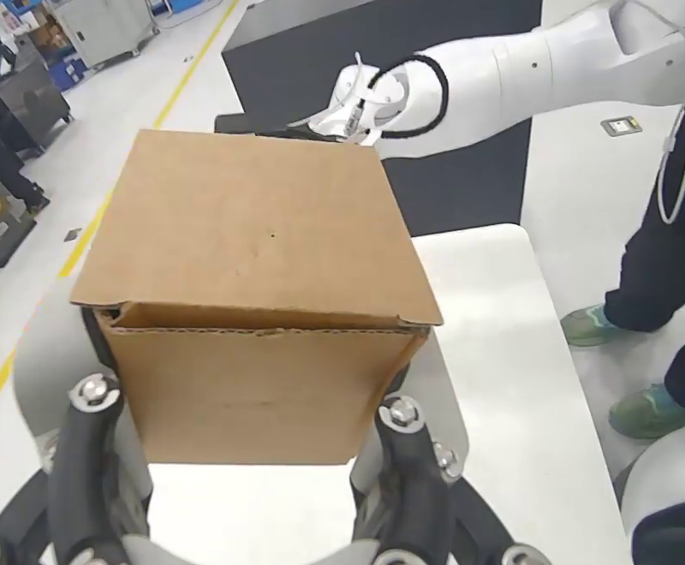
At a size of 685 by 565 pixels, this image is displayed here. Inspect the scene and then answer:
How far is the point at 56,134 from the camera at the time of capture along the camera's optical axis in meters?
3.85

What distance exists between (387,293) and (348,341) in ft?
0.05

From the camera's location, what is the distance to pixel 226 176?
118 mm

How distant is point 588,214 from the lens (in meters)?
1.65

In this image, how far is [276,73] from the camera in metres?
1.07

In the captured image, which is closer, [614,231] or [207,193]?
[207,193]

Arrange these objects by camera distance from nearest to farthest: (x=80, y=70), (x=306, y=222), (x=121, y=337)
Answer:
(x=121, y=337), (x=306, y=222), (x=80, y=70)

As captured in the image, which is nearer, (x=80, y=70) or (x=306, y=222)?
(x=306, y=222)

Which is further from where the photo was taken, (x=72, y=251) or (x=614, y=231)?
(x=72, y=251)

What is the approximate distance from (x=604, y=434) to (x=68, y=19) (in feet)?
21.90

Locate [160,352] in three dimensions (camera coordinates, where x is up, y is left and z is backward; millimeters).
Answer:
(-16, 40, -85)

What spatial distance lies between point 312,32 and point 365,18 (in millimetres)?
122

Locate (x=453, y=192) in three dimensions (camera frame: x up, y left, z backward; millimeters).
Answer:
(271, -327, -1349)

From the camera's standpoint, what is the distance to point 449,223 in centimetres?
143.7

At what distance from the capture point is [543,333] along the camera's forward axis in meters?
0.59

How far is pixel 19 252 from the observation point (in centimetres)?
238.9

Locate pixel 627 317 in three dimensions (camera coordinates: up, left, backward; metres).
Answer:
(-0.089, -0.703, -1.157)

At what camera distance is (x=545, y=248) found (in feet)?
5.21

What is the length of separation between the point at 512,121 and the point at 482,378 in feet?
0.99

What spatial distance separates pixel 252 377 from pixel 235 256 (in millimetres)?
30

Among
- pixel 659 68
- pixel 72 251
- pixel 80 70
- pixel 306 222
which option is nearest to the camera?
pixel 306 222

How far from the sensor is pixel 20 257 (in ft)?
7.66

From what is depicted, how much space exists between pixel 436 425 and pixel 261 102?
3.882ft
